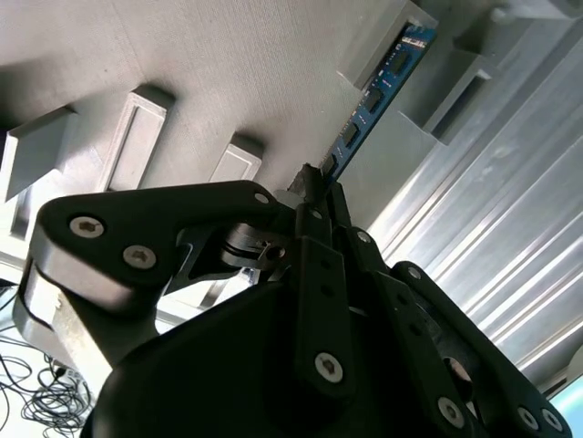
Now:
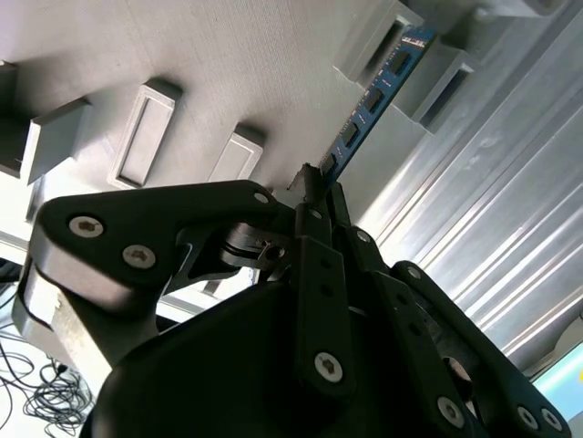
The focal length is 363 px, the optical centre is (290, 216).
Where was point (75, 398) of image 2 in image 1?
[73, 402]
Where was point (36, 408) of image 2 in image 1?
[34, 412]
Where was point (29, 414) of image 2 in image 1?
[27, 418]
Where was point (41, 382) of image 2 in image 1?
[39, 386]
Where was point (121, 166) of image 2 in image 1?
[110, 178]
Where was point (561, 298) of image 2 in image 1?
[576, 314]
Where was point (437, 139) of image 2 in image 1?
[449, 149]
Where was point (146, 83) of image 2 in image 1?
[135, 90]
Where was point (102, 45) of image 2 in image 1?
[87, 49]
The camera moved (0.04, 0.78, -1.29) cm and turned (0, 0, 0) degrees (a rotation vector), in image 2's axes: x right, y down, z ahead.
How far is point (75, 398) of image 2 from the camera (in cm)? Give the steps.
Match in image 1: (73, 402)
Lens distortion: small
With the camera's turn undone = (73, 402) rotated by (0, 0, 0) degrees = (73, 402)
Shift in y = 402 − 398 = 4 px, too small to triangulate
Depth by eye ≈ 145.9 cm
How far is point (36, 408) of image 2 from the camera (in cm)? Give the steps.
Match in image 1: (34, 412)
Lens distortion: small
With the camera's turn undone = (34, 412) rotated by (0, 0, 0) degrees = (34, 412)
Shift in y = 412 − 408 = 4 px, too small to triangulate
Depth by eye ≈ 148.4 cm
